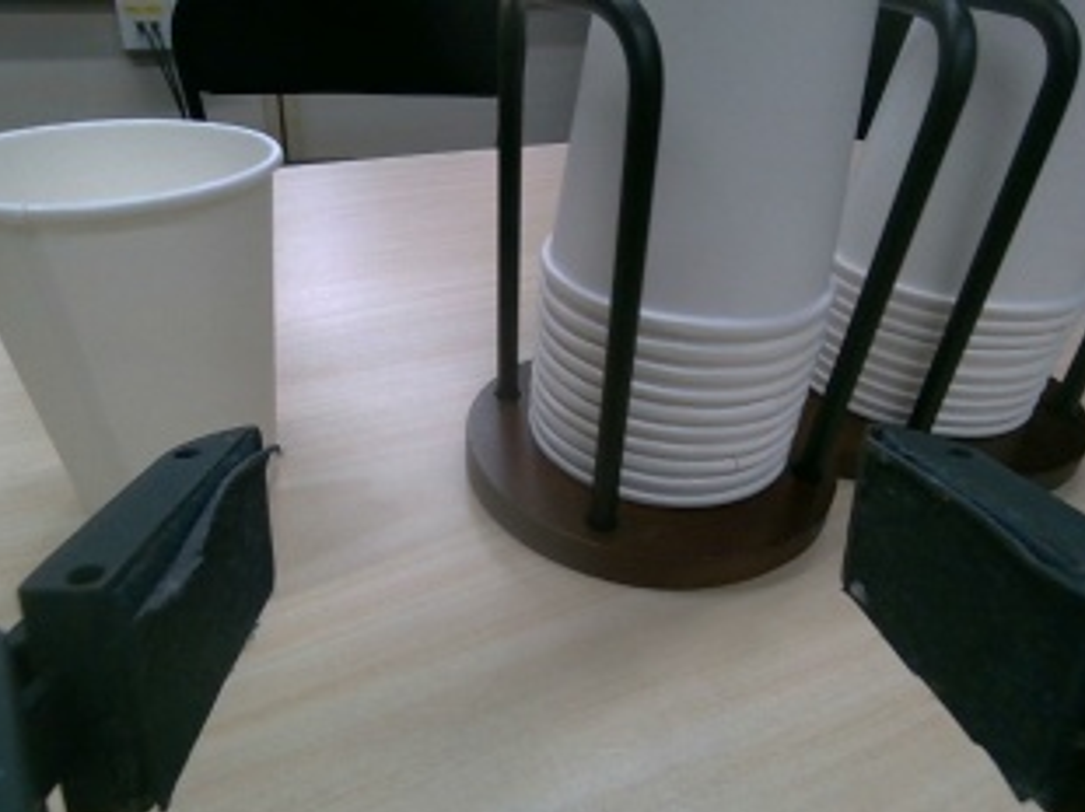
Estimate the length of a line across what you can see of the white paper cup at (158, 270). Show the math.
True span ≈ 6.3 cm
Edges: (0, 336), (272, 224)
Span in the image = √((272 - 0)² + (336 - 224)²) = 294 px
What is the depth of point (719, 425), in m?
0.186
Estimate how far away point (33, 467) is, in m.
0.222
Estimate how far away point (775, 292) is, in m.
0.171
